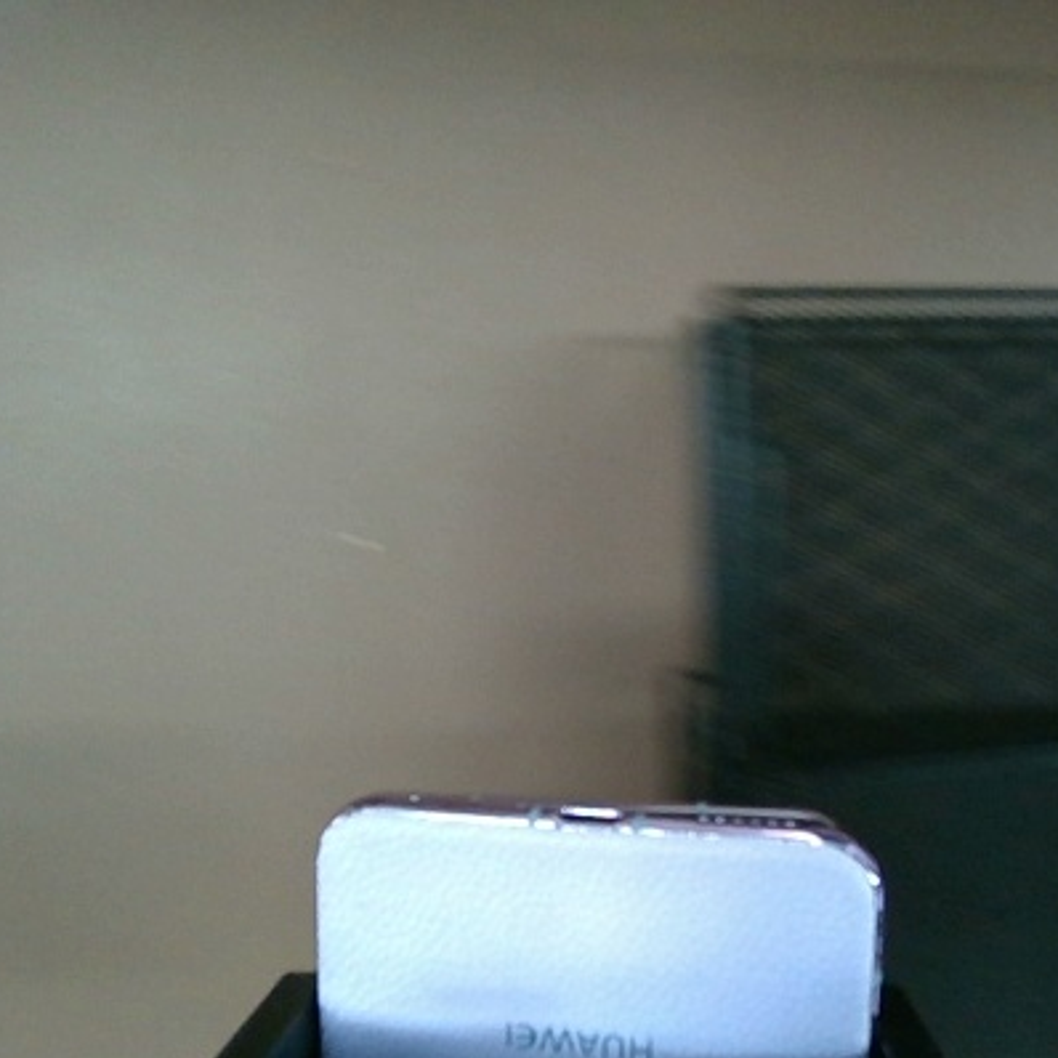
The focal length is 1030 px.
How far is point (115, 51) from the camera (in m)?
0.355
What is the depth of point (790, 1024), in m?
0.133
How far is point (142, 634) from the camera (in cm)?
38.3
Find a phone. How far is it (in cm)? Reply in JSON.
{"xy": [596, 1011], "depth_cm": 13.5}
